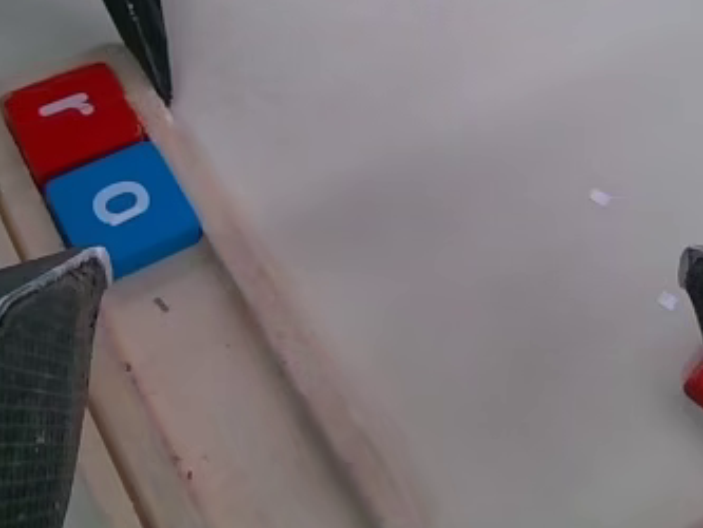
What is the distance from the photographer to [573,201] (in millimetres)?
234

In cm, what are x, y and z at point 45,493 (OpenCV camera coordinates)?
(-3.0, 2.2, 8.1)

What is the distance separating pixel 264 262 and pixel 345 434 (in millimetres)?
50

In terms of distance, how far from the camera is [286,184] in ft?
0.759

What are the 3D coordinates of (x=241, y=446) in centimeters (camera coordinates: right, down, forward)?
(-2.6, 4.2, 19.6)

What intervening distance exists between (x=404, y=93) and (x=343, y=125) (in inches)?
0.87

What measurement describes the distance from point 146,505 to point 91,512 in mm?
12

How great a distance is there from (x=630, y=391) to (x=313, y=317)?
81 mm

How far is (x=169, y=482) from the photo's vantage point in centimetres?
19.1

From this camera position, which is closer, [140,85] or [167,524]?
[167,524]

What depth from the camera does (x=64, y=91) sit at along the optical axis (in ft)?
0.762

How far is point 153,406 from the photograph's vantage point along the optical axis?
19.8 centimetres

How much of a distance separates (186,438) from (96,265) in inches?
4.05

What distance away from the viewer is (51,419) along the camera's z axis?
3.26 inches

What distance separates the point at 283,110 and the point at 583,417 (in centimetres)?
11.8

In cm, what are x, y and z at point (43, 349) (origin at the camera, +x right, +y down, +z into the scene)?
(-3.0, 0.8, 8.1)

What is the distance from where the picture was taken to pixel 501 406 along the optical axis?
0.206m

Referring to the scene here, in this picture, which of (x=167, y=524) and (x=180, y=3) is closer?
(x=167, y=524)

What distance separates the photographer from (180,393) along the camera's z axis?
0.657ft

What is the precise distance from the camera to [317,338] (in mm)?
211
